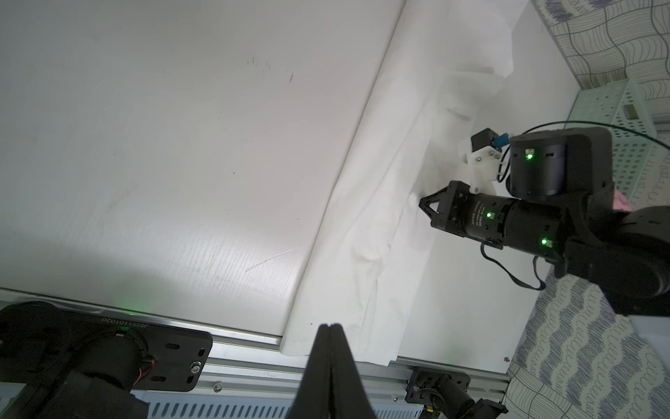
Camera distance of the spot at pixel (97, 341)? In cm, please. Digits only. 24.7
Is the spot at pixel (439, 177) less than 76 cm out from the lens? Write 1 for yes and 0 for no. 1
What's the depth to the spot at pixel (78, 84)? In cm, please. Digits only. 22.7
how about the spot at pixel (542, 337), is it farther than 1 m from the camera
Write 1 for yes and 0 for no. 0
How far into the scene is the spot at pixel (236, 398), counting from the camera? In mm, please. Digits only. 338
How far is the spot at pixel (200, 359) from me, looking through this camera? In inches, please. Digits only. 11.9
